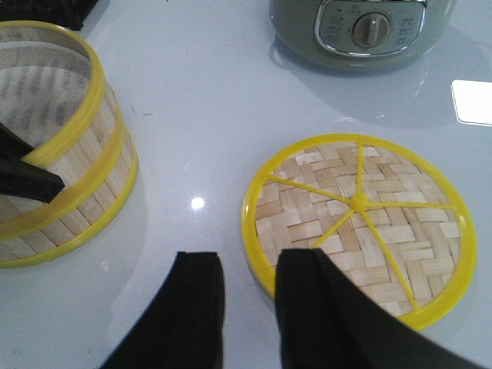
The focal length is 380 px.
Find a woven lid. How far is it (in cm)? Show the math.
Pixel: (356, 196)
Edges: (245, 197), (475, 252)
Size in the image = sqrt((475 - 245)^2 + (252 - 197)^2) = 236 px
Physical size: about 21.7 cm
Depth = focal length * physical size / size in the image = 380 * 21.7 / 236 = 34.9 cm
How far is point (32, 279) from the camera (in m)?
0.37
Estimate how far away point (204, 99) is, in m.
0.50
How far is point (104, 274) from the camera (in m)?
0.37
